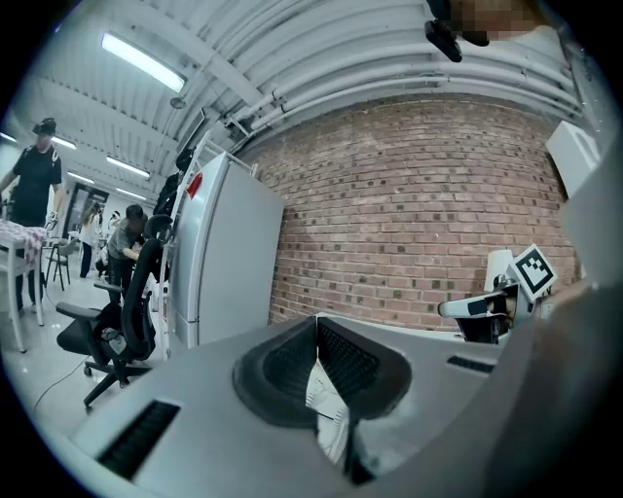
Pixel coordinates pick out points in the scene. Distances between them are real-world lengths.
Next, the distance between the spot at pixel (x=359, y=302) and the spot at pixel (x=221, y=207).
Approximately 0.869 meters.
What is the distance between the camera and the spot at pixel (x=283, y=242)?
1.086 meters from the camera.
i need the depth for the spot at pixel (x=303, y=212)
I'd say 1.050 meters.
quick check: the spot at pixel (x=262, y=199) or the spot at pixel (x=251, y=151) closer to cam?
The spot at pixel (x=262, y=199) is nearer.
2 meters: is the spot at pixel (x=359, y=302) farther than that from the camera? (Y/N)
N
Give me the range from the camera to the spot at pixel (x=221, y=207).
Around 0.644 meters.
